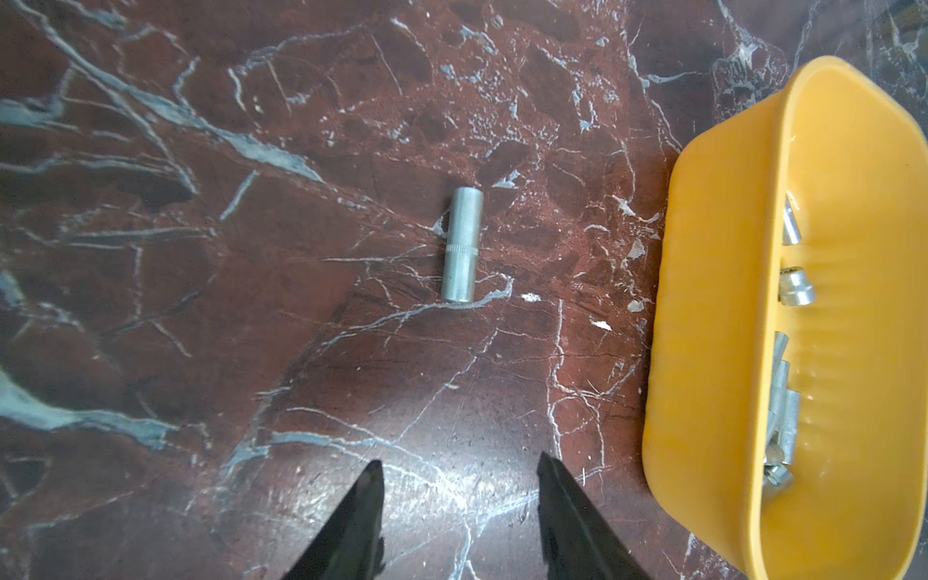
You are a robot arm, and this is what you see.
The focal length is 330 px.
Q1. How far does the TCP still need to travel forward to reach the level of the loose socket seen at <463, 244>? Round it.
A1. Approx. 7 cm.

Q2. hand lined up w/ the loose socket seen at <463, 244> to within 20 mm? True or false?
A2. false

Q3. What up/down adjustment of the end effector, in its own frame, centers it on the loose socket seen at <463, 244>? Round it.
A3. Up: 4 cm.

